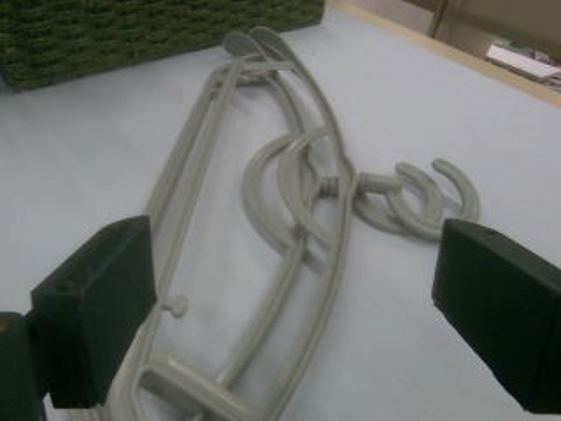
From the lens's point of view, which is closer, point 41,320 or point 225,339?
point 41,320

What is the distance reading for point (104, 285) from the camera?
0.230 feet

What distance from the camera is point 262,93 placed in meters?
0.352

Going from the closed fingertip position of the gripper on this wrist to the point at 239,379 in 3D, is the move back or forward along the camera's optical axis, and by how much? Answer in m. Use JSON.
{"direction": "forward", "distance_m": 0.056}

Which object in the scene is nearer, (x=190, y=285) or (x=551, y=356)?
(x=551, y=356)

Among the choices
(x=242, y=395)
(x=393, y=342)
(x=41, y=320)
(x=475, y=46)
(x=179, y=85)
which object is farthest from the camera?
(x=475, y=46)

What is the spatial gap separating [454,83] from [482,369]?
31.5 cm

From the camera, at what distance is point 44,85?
0.326 meters

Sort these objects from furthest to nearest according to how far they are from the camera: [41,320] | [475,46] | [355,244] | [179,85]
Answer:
[475,46] → [179,85] → [355,244] → [41,320]

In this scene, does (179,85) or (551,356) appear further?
(179,85)

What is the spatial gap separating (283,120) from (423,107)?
5.42 inches

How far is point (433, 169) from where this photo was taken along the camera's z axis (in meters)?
0.296

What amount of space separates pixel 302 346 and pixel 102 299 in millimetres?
129

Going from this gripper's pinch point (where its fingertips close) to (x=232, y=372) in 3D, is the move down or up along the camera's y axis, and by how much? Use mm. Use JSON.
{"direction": "down", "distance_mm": 64}

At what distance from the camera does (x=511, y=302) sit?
0.255 feet

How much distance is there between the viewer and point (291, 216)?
0.244 metres

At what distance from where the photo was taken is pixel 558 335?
0.069 metres

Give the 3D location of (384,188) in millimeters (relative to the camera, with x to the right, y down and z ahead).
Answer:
(66, -14, 246)

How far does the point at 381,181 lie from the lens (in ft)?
0.804

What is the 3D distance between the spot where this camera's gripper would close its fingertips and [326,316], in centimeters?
9.6

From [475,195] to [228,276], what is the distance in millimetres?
175

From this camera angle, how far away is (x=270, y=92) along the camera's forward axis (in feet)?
1.168

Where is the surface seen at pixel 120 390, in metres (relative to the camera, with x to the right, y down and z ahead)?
(-0.068, 0.076, 0.155)

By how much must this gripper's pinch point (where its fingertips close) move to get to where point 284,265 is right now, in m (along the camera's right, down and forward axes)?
(0.000, 0.022, 0.100)

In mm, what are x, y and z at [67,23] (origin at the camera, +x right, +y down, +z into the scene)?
(-181, -159, 312)

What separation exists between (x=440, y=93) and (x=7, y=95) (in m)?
0.399

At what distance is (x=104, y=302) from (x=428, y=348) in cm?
16.7
